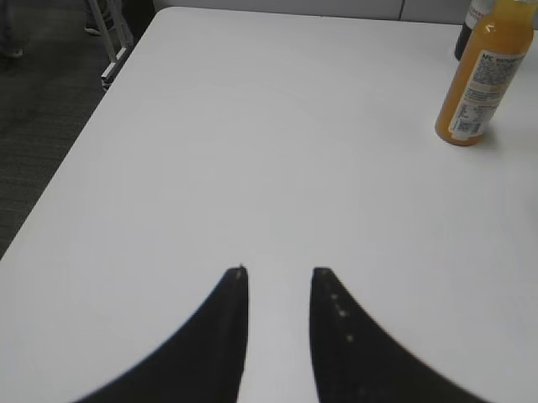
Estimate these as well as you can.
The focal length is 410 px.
1. Could you work out how far sideways the hand needs to shift to line up with the juice bottle?
right by 207 millimetres
2. How far must the jaws travel forward to reach the level of the juice bottle?
327 millimetres
3. Vertically, in the gripper's view, how far is the juice bottle from the jaws' center line?
up by 34 millimetres
